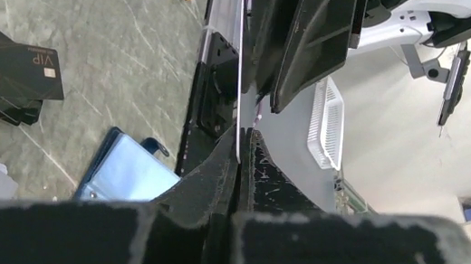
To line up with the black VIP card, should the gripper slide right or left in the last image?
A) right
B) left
B)
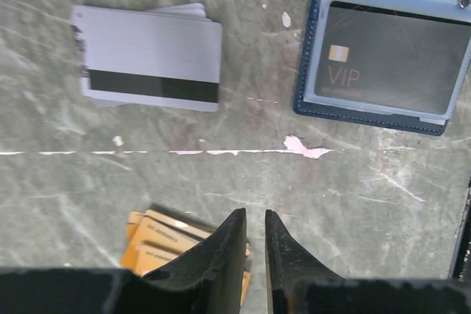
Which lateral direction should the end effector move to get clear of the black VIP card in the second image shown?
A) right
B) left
B)
